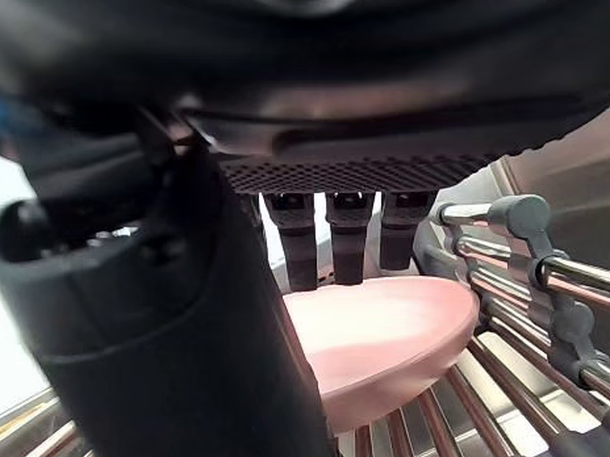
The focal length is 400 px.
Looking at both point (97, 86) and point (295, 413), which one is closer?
point (97, 86)

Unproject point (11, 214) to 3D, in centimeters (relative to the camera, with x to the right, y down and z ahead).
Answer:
(-3.9, -0.2, 5.6)

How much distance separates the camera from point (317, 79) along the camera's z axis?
0.049 meters

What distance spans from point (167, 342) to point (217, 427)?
1.7 cm

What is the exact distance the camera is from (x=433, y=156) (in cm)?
6.2

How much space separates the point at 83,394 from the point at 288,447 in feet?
0.116

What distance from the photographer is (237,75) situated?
0.049 m

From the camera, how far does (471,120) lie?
0.054 meters

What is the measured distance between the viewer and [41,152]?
0.173ft

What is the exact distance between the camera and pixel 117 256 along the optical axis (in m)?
0.051

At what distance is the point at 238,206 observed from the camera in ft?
0.224

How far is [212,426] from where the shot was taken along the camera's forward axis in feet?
0.196

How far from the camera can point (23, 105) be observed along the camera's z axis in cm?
5.2

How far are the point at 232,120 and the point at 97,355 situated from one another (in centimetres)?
3.5

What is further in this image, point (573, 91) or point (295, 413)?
point (295, 413)

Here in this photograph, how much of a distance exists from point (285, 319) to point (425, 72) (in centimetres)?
5.0

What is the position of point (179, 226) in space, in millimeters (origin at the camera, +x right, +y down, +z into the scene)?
(-17, 0, 55)

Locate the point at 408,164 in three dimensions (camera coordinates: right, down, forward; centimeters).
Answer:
(1.8, -1.1, 6.9)

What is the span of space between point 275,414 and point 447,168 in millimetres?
53

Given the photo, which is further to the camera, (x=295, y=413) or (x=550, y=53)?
(x=295, y=413)
